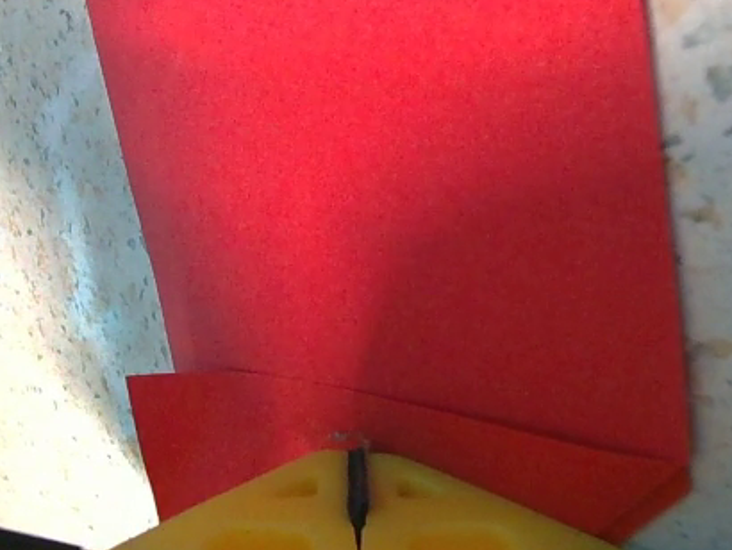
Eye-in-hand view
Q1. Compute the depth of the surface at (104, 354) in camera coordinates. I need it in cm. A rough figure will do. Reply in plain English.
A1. The range from the camera to the surface at (104, 354) is 16 cm.

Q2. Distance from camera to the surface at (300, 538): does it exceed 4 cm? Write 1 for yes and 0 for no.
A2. 1

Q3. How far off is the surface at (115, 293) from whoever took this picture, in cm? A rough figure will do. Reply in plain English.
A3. In camera coordinates, the surface at (115, 293) has a depth of 15 cm.

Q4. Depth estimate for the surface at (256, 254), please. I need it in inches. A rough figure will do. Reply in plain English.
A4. The camera sees the surface at (256, 254) at a depth of 4 in.

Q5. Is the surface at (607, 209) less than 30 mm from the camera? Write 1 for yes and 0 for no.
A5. 0

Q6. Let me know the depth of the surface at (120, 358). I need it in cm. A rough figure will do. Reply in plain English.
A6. The camera sees the surface at (120, 358) at a depth of 15 cm.

